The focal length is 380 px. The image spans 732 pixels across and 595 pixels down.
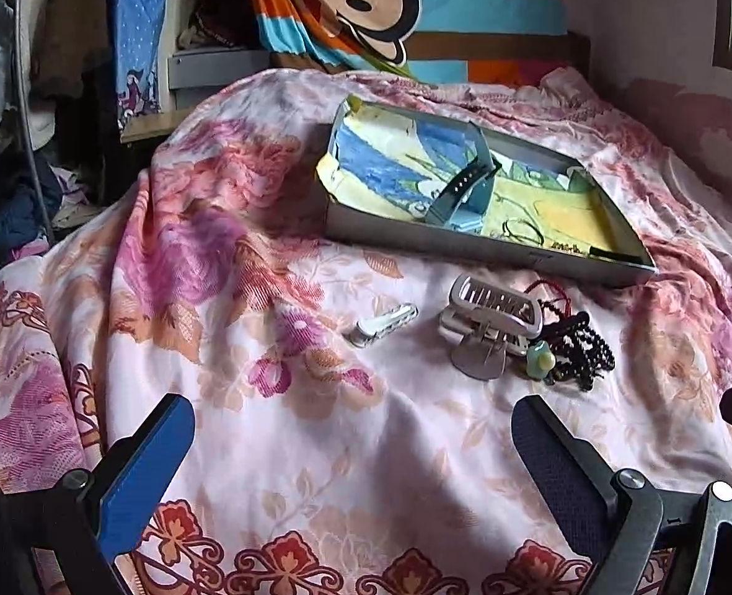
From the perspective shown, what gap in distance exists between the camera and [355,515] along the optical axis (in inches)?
5.74

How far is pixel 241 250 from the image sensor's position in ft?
0.799

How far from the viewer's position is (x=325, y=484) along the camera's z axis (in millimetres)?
157

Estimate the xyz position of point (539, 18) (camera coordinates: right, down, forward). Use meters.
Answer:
(0.817, -1.277, 1.278)

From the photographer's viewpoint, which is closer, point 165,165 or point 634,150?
point 165,165

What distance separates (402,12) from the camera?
128.0 cm

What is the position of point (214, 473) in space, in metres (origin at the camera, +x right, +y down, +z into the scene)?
(-0.066, 0.078, 0.146)

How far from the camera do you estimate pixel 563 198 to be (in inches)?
17.14

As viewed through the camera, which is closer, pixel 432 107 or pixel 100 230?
pixel 100 230

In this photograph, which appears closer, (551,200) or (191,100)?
(551,200)

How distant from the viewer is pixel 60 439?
11.2cm

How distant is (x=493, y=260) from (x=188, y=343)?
0.792 ft

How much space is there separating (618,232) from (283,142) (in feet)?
1.369

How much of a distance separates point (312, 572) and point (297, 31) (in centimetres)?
141.3

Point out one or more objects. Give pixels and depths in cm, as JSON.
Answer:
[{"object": "floral pink bedspread", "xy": [248, 478], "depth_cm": 15.0}, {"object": "blue watch", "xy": [462, 195], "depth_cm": 29.7}, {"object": "pale green charm", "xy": [540, 361], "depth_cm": 22.2}, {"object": "small white hair clip", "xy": [382, 333], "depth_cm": 23.5}, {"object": "shallow grey tray", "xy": [459, 245], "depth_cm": 29.7}]

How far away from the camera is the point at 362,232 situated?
0.955 feet

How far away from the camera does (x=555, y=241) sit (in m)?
0.363

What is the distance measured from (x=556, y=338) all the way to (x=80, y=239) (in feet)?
1.334
